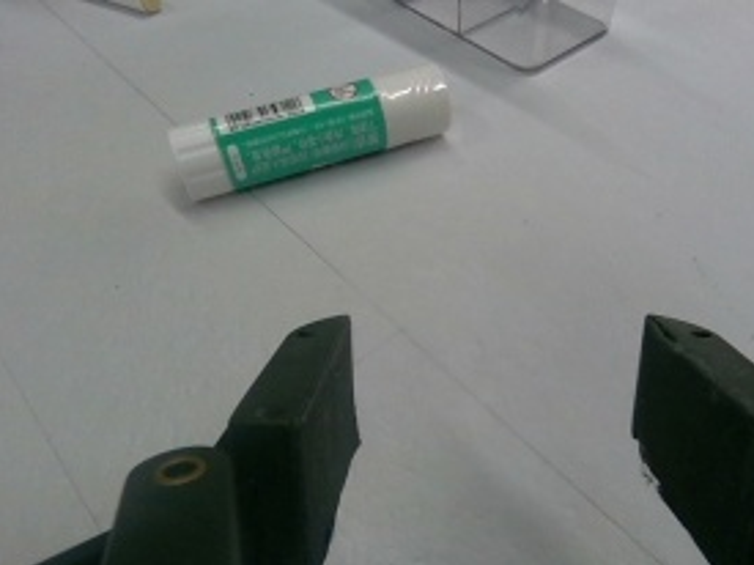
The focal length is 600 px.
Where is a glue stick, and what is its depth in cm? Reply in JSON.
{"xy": [308, 130], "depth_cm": 20.1}
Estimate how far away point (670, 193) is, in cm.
21.1
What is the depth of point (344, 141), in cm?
20.7
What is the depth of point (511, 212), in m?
0.207
